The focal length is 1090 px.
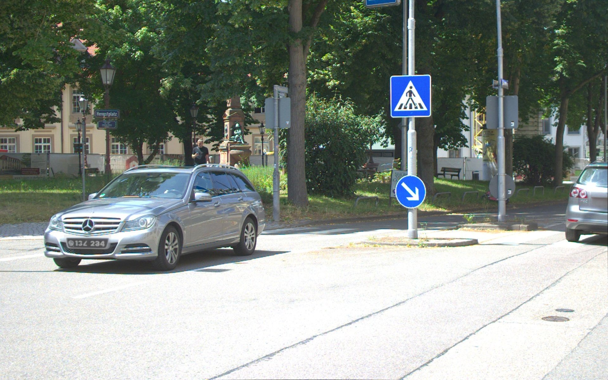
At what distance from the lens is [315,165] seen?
96.1 ft

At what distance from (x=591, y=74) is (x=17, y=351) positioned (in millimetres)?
47658

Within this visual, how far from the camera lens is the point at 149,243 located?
14753mm

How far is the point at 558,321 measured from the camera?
35.4ft

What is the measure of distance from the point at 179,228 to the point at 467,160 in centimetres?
6089

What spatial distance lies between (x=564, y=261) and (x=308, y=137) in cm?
1311

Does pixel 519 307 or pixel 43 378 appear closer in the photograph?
pixel 43 378

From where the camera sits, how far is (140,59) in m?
57.5

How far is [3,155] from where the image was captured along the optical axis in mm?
64517

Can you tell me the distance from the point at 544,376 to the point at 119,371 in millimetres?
3086

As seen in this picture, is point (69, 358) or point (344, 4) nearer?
point (69, 358)

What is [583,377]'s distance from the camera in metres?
7.94

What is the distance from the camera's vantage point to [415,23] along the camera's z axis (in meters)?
33.6

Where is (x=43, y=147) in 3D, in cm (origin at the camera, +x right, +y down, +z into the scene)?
(-1785, -263, 7495)

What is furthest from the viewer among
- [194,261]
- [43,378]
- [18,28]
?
[18,28]

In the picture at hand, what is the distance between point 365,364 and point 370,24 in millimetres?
27916

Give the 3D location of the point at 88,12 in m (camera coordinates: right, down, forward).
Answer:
(-5.88, -4.75, 29.88)

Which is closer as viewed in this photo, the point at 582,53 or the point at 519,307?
the point at 519,307

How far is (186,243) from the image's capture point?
15.0 metres

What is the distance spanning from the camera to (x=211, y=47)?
98.7ft

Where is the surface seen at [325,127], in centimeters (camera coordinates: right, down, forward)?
(73, -184, 3426)

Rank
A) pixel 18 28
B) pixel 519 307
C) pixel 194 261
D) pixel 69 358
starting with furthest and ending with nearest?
1. pixel 18 28
2. pixel 194 261
3. pixel 519 307
4. pixel 69 358

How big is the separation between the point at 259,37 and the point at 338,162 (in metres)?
7.82
